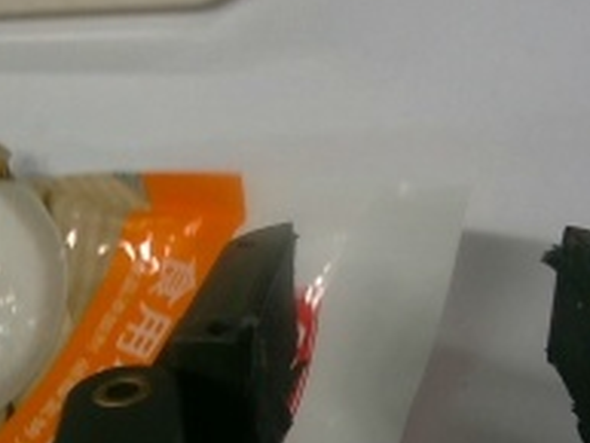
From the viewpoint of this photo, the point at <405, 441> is 147 millimeters away.
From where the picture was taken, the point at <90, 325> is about 183 millimeters away.
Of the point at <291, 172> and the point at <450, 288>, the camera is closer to the point at <450, 288>.
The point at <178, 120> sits 239 millimeters from the camera.
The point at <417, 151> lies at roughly 188 millimeters from the camera.
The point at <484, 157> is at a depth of 177 millimeters.
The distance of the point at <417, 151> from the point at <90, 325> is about 102 millimeters.
